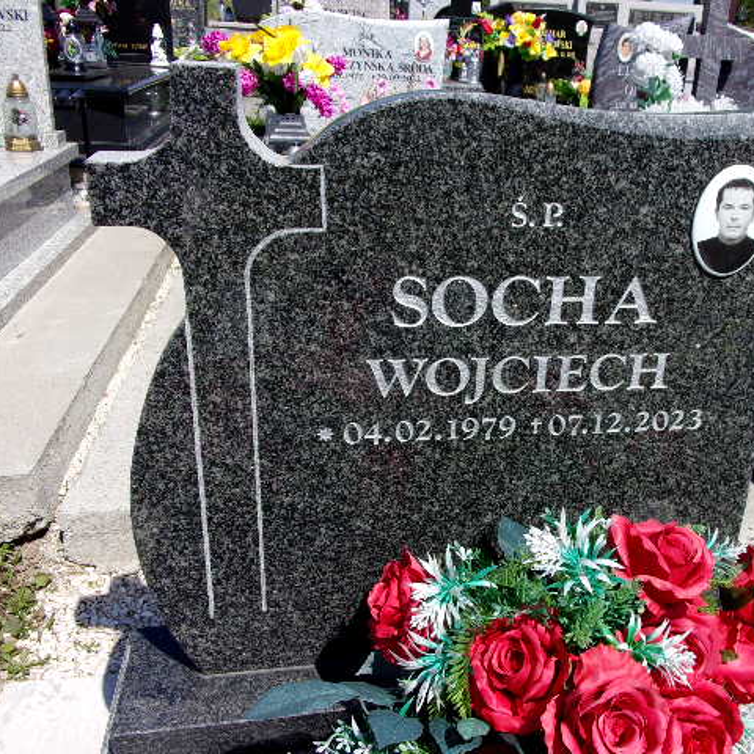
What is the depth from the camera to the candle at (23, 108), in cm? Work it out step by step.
Edge pixels: (13, 74), (27, 152)
Actual size across the view ≈ 32.1 cm
Size in pixels = √((27 − 13)² + (152 − 74)²) = 79 px
Focal length ≈ 810 px
Distance from the camera = focal length × actual size ÷ size in pixels = 810 × 32.1 ÷ 79 = 329.1 cm
